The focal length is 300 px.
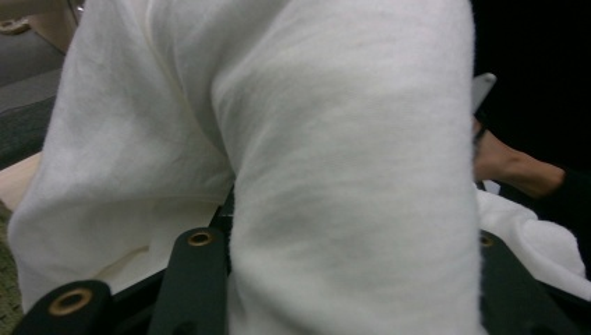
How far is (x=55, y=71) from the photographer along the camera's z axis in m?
1.57

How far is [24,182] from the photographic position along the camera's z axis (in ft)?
1.27

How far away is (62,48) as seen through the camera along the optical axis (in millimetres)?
1712

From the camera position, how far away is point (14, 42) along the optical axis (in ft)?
5.48

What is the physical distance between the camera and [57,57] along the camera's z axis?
1.65 meters

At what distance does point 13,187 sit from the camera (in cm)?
38.1

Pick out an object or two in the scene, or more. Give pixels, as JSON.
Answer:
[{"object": "towel", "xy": [335, 168]}]

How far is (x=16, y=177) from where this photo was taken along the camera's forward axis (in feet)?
1.28
